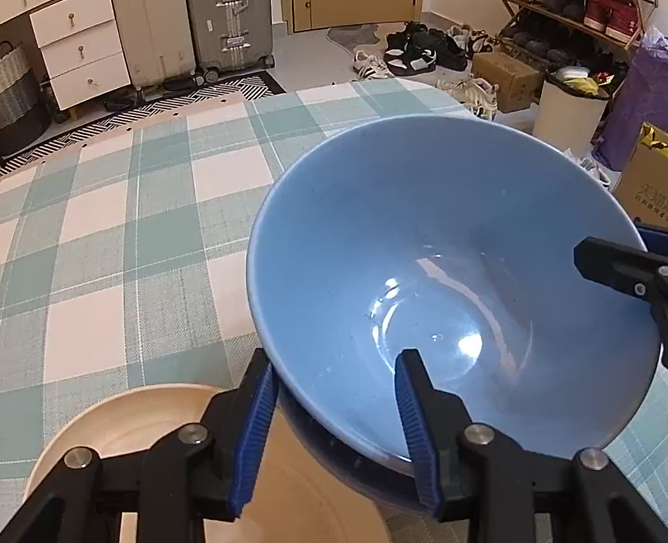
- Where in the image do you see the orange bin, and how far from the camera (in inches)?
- There isn't an orange bin in this view.
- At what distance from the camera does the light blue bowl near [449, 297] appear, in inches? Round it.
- The camera is 8 inches from the light blue bowl near [449, 297].
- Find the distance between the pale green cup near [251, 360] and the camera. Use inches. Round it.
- There isn't a pale green cup in this view.
